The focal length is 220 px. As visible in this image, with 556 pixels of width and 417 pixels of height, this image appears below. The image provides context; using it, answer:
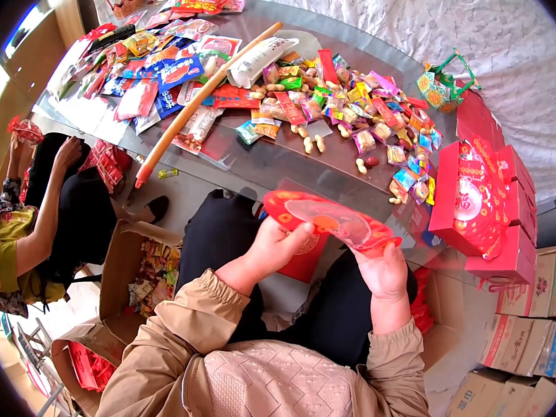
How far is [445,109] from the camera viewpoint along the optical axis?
53.5cm

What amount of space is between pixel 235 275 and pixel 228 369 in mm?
147

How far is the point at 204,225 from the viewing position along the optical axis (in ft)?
1.176

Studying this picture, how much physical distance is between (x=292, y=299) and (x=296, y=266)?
0.295m

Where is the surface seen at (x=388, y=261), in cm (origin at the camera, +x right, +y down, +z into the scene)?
(15.0, 7.2, 25.7)

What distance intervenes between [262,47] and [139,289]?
92.3 cm

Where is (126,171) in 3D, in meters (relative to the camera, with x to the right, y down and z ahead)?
(-0.682, -0.166, 0.778)

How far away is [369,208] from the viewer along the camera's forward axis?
0.962m

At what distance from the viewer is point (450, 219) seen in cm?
37.6

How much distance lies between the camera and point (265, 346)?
1.022ft

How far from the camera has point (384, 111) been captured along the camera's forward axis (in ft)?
1.506

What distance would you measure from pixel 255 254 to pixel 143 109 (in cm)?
43.4

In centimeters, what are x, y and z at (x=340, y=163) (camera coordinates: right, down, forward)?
(13.6, -10.0, 45.2)

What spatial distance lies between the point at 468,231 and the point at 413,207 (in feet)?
2.109

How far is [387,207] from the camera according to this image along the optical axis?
947 mm

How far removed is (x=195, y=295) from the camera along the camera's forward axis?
29.6 cm

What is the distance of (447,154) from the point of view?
0.452 m

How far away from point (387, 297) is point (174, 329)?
343 millimetres
